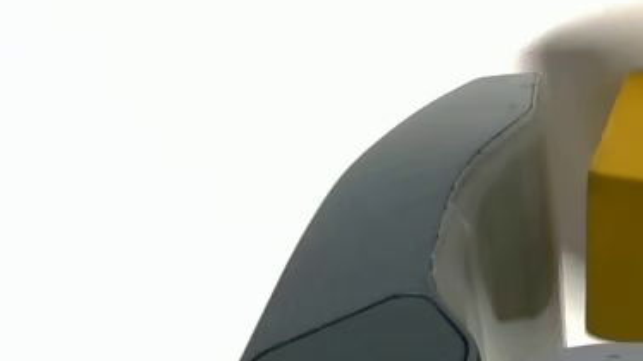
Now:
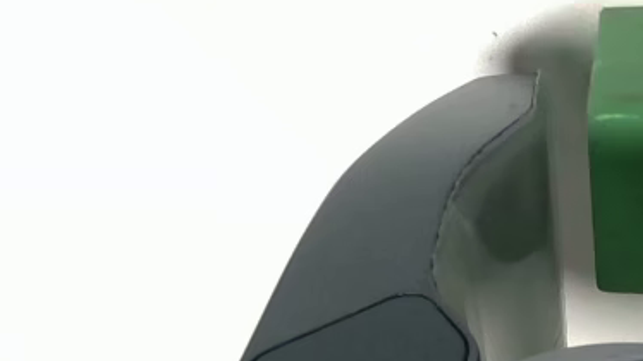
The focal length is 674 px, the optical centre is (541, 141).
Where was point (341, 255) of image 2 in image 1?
on the gripper
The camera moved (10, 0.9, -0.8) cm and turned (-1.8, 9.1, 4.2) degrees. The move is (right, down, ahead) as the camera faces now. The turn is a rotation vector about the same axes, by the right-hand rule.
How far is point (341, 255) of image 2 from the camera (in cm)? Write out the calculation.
Match in image 1: it moves with the camera, so can't triangulate
Depth ≈ 8.2 cm
